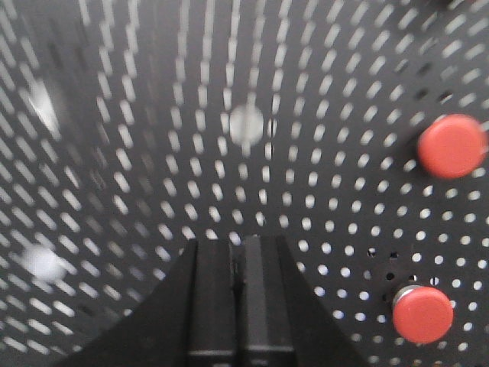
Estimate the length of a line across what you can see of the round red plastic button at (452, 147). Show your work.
True size ≈ 3.9 cm
Endpoints: (436, 121), (469, 173)
Size in the image = √((469 - 436)² + (173 - 121)²) = 62 px
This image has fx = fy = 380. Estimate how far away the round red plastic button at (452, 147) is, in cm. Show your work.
Depth = focal length × true size / size in the image = 380 × 3.9 / 62 = 23.9 cm
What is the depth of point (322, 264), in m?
0.260
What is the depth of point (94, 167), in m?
0.253
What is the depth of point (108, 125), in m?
0.244
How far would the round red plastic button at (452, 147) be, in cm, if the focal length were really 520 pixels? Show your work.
Depth = focal length × true size / size in the image = 520 × 3.9 / 62 = 32.7 cm
